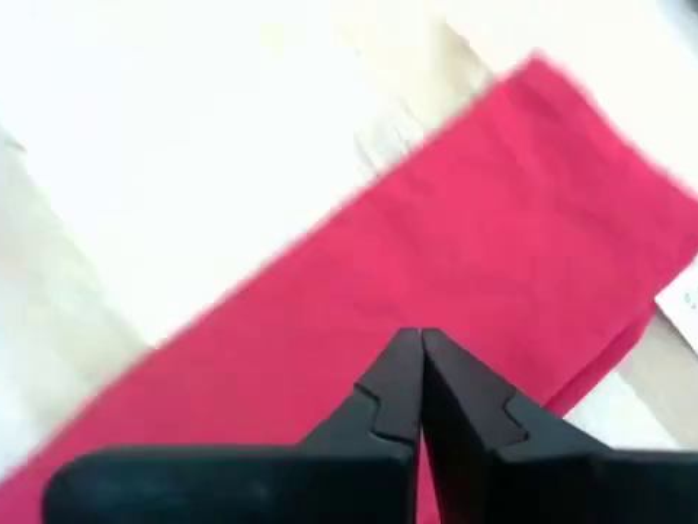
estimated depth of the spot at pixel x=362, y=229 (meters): 0.18
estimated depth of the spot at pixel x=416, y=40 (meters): 0.20
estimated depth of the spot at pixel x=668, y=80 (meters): 0.20
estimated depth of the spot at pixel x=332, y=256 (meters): 0.17
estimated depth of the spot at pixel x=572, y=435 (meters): 0.06
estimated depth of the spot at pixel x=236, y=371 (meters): 0.16
